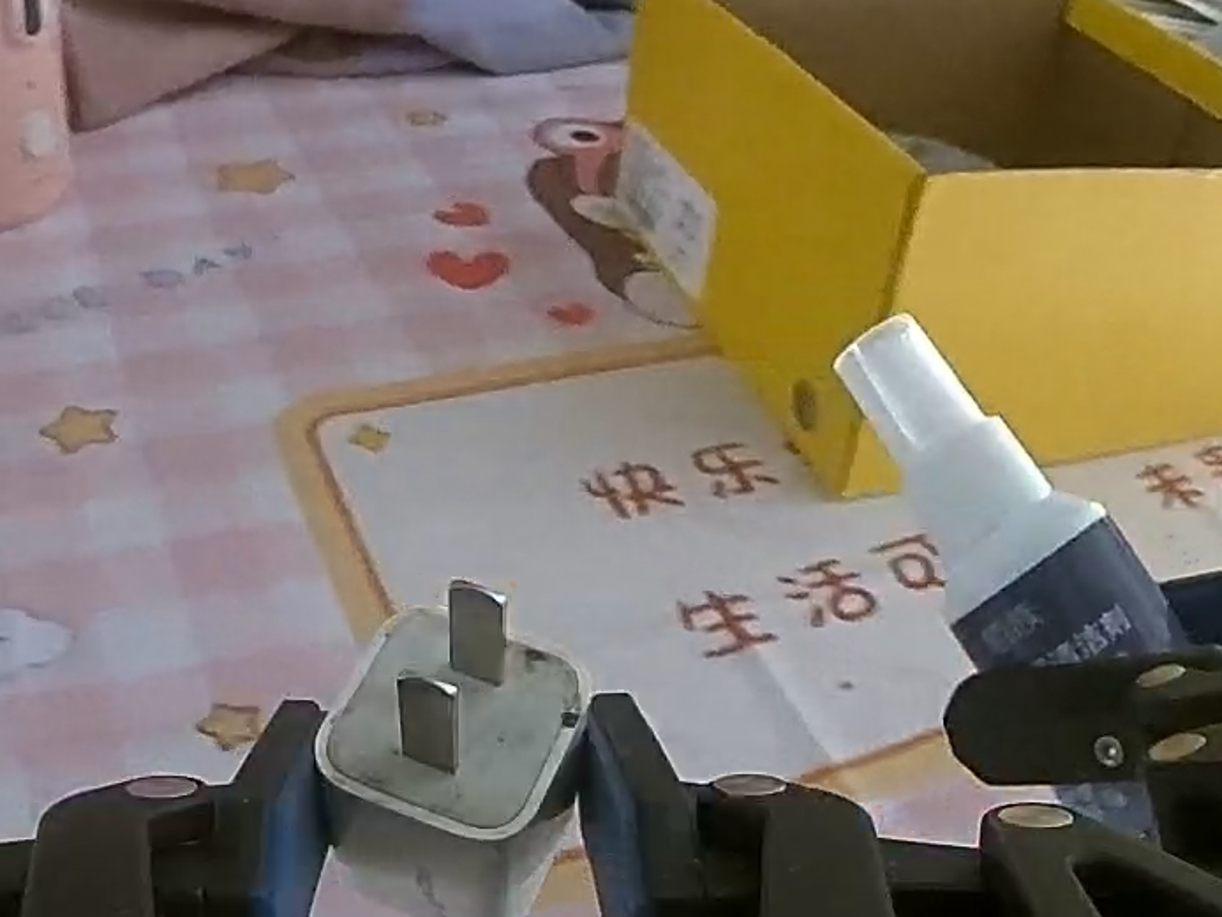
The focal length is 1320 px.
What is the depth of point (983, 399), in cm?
41.4
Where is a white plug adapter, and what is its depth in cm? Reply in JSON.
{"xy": [447, 757], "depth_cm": 13.1}
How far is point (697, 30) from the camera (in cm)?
48.2
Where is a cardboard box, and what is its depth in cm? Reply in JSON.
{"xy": [1152, 265], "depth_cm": 39.9}
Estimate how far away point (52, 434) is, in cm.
42.9
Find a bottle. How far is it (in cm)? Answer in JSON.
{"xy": [1044, 582], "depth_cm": 19.5}
